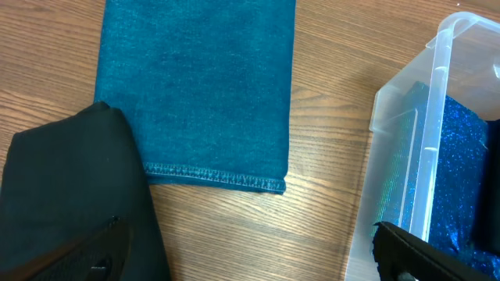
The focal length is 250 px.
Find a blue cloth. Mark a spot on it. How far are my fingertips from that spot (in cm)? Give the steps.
Where the fingertips would meet: pixel (248, 230), depth ~ 9.5 cm
Blue cloth: pixel (195, 69), depth ~ 28.4 cm
Forward = object depth - fingertip depth = 28.4 - 9.5 = 18.9 cm
Right of the fingertips ~ -6.1 cm
Down from the fingertips ~ -11.4 cm
Total distance = sqrt(forward**2 + right**2 + down**2) = sqrt(18.9**2 + (-6.1)**2 + (-11.4)**2) = 22.9 cm
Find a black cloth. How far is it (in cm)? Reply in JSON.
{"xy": [75, 183], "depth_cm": 23.0}
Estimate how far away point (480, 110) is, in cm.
34.1
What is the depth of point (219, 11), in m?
0.300
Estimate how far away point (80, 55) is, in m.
0.325
